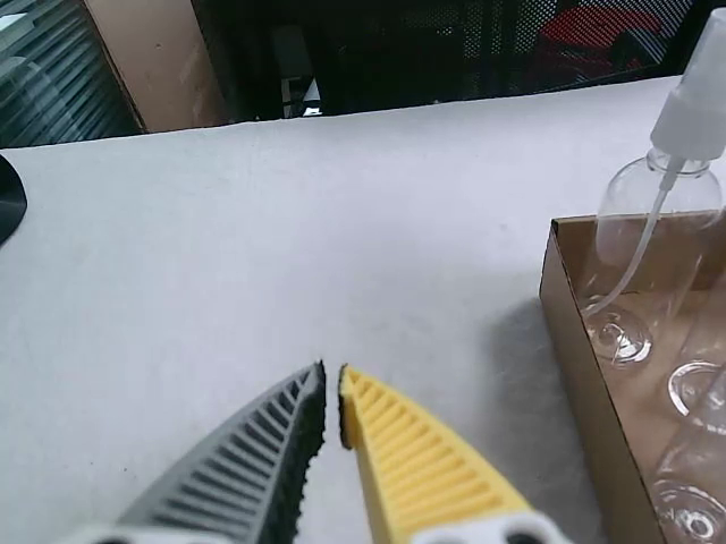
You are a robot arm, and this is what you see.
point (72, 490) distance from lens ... 23 centimeters
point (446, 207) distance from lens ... 34 centimeters
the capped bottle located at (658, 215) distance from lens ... 19 centimeters
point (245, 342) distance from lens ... 28 centimeters
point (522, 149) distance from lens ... 38 centimeters
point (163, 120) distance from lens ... 102 centimeters
